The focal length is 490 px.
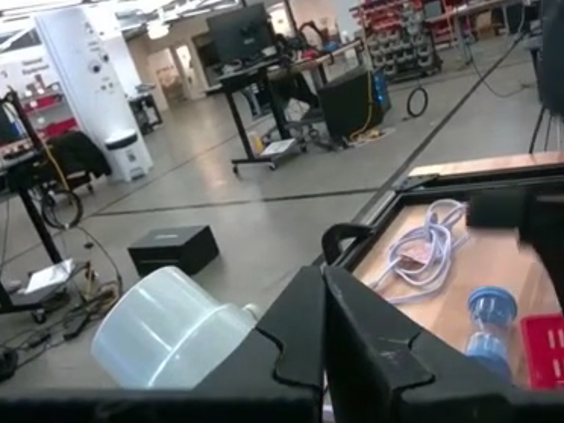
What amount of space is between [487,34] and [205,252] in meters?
3.978

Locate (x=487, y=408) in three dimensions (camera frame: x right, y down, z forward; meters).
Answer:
(0.017, 0.017, 0.041)

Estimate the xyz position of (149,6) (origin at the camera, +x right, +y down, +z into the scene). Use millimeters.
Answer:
(-1503, -2318, 5478)

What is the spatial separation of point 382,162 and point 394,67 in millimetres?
1987

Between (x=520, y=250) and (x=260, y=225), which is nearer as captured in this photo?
(x=520, y=250)

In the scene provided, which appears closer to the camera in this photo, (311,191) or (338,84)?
(311,191)

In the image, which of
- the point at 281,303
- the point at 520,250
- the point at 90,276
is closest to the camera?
the point at 281,303

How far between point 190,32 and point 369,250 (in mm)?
5599

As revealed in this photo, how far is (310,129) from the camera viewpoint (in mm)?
4761

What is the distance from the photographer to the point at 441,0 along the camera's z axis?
16.171 ft

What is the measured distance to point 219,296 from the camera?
265.4cm

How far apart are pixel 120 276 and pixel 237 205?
1089 mm

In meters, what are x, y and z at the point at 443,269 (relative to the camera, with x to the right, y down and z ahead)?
(0.191, 0.068, 0.582)

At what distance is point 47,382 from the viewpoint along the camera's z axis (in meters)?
2.429

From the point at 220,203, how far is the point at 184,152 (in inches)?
81.20

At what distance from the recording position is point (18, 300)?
324.8 centimetres

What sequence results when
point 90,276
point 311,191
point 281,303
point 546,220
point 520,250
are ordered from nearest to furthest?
point 281,303 → point 546,220 → point 520,250 → point 90,276 → point 311,191

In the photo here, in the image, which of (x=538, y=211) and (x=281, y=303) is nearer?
(x=281, y=303)

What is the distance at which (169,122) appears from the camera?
246.36 inches

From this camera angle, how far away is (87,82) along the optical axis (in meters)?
5.052

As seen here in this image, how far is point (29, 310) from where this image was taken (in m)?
3.228

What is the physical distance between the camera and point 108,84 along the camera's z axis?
204.99 inches

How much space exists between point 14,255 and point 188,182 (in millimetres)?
1717
